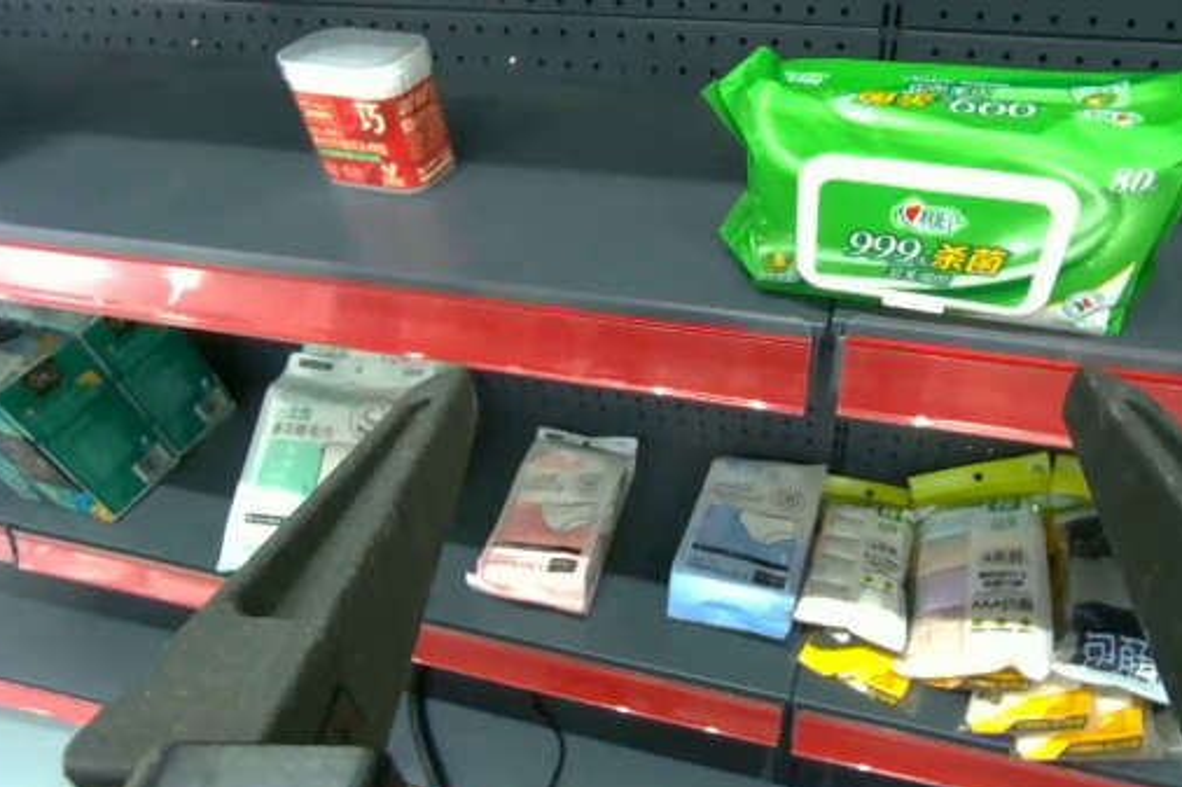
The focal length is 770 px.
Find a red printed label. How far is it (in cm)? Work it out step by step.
Pixel: (379, 138)
Edge pixels: (316, 144), (446, 132)
Size in pixels = √((446 − 316)² + (144 − 132)²) = 131 px
Real size ≈ 8.4 cm
Depth = focal length × real size ÷ size in pixels = 770 × 8.4 ÷ 131 = 49.4 cm
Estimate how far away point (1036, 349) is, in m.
0.358
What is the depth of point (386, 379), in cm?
84.2
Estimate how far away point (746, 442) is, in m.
0.894
